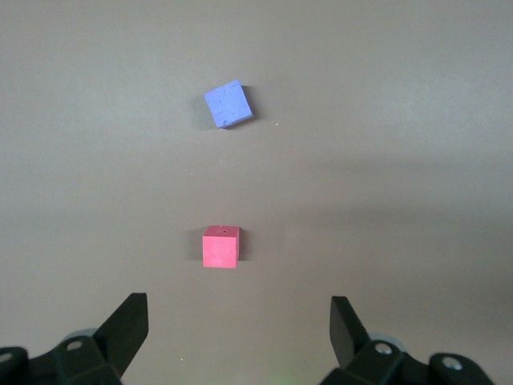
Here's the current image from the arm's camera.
If a plan requires the red-pink cube near (220, 238) to be right of the gripper in the camera view, is that requirement met?
a) yes
b) no
b) no
If the gripper was sweeping leftward in the camera view to line up with the red-pink cube near (220, 238) and stopped now, which describes its error, stopped short or overshot?
a) overshot
b) stopped short
b) stopped short
